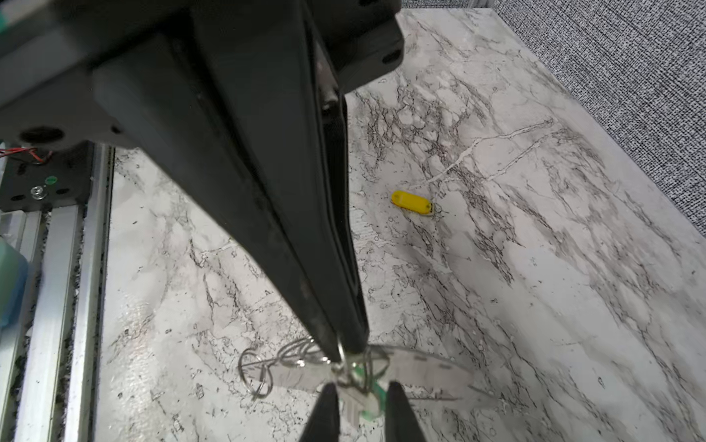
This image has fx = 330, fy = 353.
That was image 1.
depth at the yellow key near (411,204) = 0.393 m
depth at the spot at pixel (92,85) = 0.068 m
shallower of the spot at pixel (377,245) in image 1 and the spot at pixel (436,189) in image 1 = the spot at pixel (377,245) in image 1
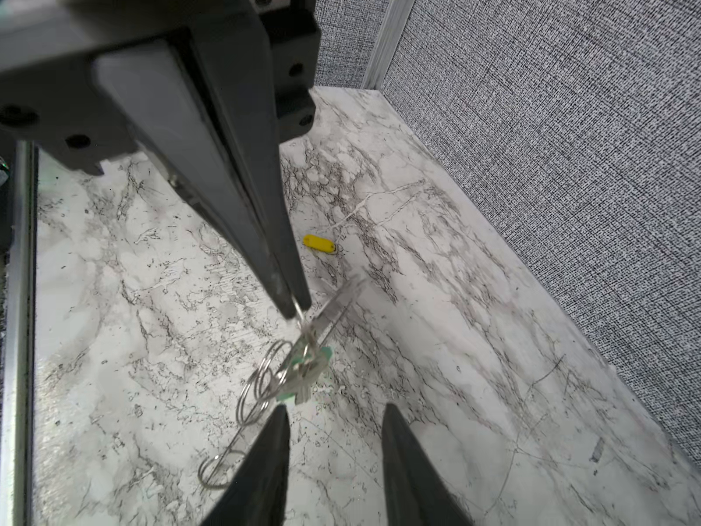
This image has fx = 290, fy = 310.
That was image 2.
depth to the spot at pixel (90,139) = 0.093 m
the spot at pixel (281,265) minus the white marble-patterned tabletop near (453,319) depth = -0.356 m
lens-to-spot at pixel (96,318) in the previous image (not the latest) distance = 0.299 m
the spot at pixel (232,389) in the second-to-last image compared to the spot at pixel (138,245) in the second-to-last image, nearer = the spot at pixel (232,389) in the second-to-last image
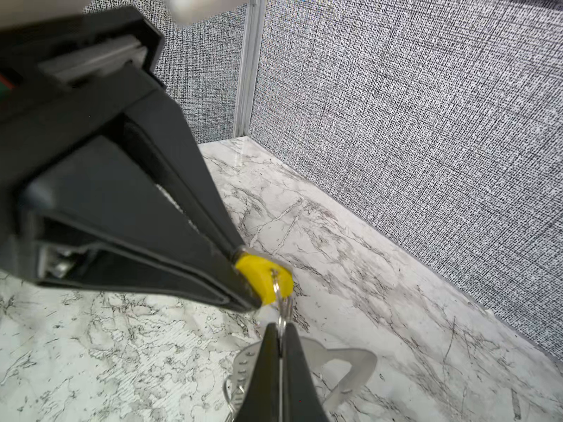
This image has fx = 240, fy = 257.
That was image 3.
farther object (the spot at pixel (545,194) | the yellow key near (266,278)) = the spot at pixel (545,194)
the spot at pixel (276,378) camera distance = 0.068 m
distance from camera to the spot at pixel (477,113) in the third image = 0.424 m
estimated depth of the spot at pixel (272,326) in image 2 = 0.346 m
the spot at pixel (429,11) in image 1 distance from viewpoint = 0.668 m
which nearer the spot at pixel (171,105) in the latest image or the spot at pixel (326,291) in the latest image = the spot at pixel (171,105) in the latest image
